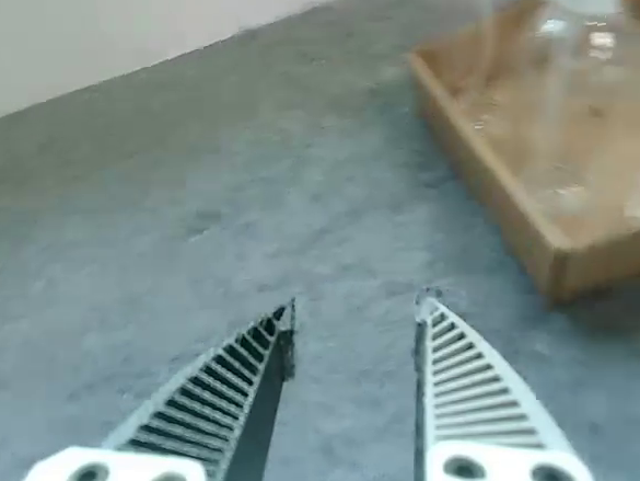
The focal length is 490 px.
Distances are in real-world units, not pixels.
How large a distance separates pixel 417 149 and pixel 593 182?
0.308 ft

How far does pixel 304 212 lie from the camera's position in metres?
0.290

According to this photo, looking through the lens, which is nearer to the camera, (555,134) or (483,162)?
(483,162)

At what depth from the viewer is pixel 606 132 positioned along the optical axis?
0.268m

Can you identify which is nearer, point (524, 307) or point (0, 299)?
point (524, 307)

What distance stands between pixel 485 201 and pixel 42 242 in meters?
0.287

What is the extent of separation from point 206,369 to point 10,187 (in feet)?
1.188

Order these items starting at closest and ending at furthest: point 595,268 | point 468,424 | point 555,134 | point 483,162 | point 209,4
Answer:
point 468,424 → point 595,268 → point 483,162 → point 555,134 → point 209,4

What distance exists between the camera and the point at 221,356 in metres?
0.109

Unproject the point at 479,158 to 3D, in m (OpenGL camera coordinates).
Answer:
(0.073, 0.038, -0.229)

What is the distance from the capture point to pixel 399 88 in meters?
0.332

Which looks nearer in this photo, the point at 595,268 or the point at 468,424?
the point at 468,424

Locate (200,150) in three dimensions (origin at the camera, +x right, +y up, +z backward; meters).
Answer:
(-0.085, 0.064, -0.349)

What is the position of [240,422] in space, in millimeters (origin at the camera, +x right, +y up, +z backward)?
(-15, -34, -92)

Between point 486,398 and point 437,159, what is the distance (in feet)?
0.699

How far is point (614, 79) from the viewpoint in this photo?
28.6 centimetres

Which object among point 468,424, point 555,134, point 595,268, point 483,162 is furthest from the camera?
point 555,134

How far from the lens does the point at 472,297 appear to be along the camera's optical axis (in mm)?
233

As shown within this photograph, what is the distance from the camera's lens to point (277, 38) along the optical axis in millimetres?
407

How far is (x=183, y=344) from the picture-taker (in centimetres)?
25.9

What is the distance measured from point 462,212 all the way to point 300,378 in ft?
0.393

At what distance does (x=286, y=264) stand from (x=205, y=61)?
0.761 feet

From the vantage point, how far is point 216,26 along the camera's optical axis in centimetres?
42.1
